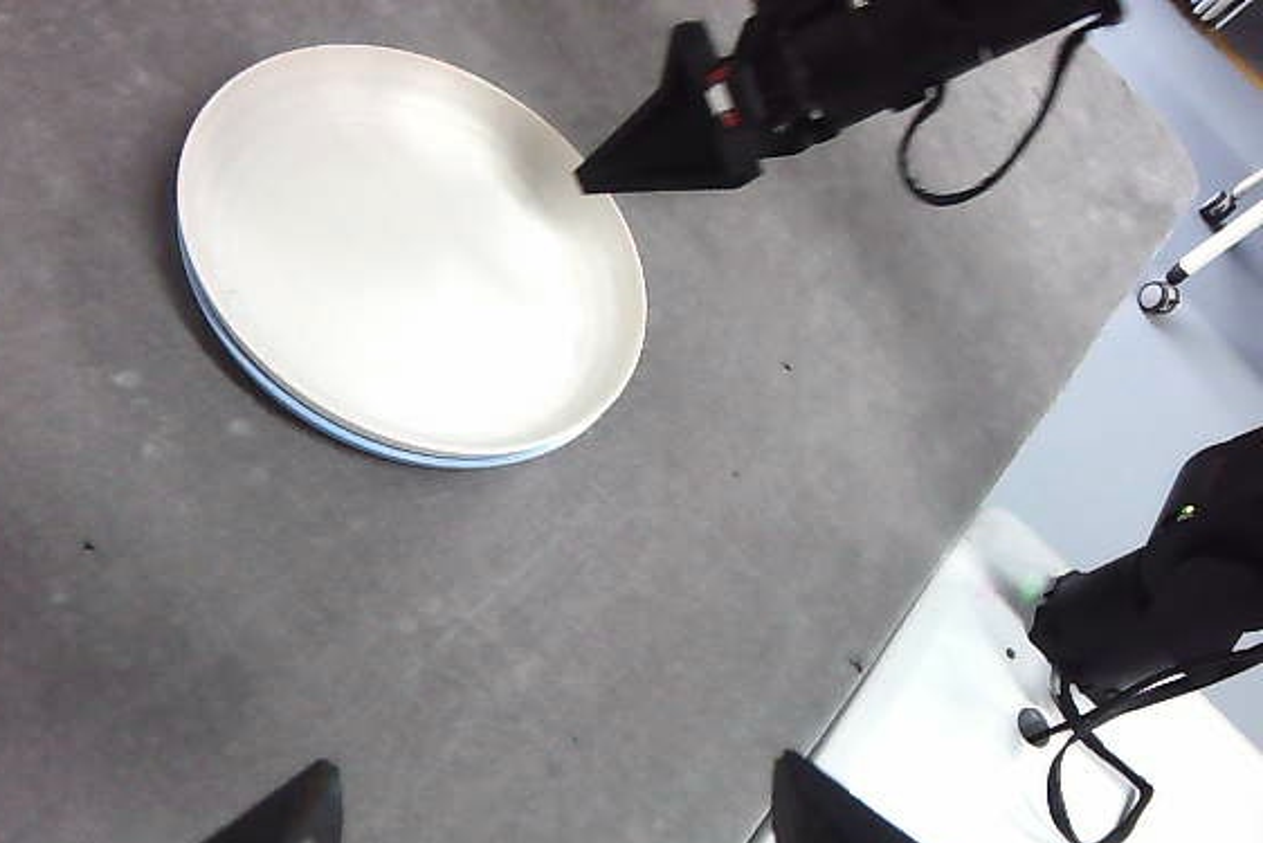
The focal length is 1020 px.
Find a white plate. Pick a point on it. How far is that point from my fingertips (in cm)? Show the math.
Where the fingertips would meet: at (568, 786), depth ≈ 12.3 cm
White plate: at (410, 248), depth ≈ 45.9 cm
Forward = object depth - fingertip depth = 45.9 - 12.3 = 33.6 cm
Right of the fingertips ≈ -6.9 cm
Down from the fingertips ≈ -16.1 cm
Straight-line distance = √(forward² + right² + down²) = √(33.6² + (-6.9)² + (-16.1)²) = 37.9 cm
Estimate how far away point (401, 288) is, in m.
0.45
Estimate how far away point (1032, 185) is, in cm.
69.6
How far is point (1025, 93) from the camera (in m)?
0.74
